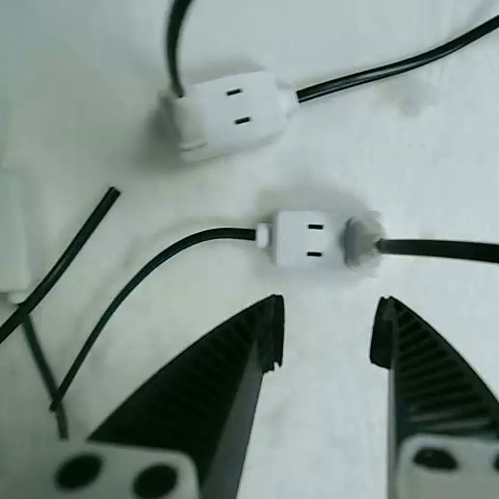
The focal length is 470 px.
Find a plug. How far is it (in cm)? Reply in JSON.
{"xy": [232, 113], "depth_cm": 18.8}
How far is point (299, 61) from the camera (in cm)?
20.8
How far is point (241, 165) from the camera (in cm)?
21.3
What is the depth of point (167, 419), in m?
0.09
